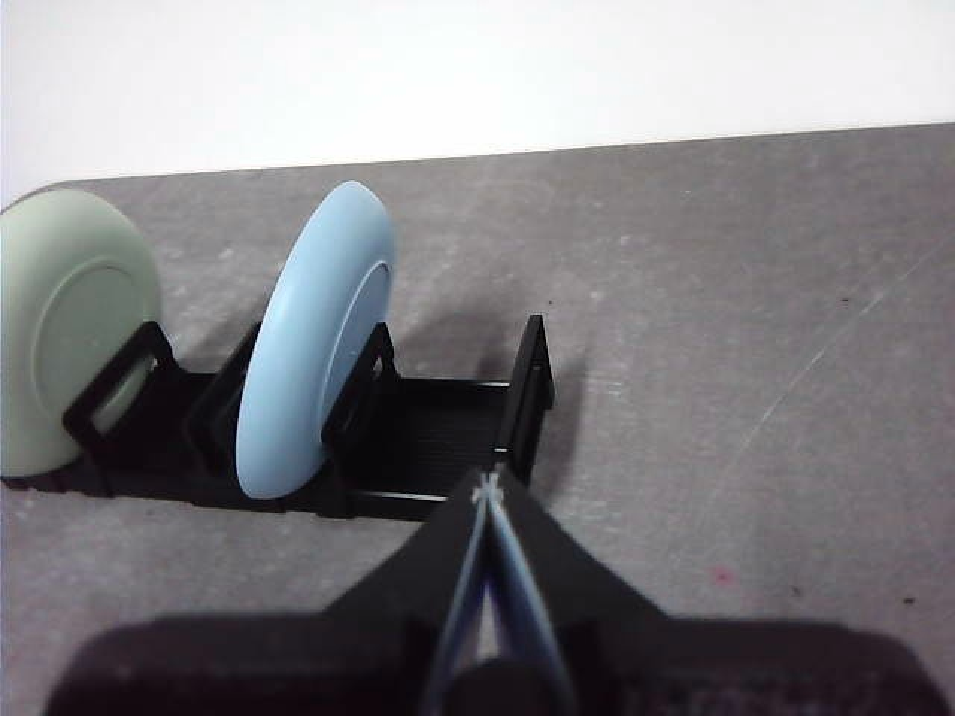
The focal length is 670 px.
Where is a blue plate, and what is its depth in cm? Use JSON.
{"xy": [333, 290], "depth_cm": 33.7}
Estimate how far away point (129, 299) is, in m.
0.487
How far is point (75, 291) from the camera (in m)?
0.430
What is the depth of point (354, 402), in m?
0.429
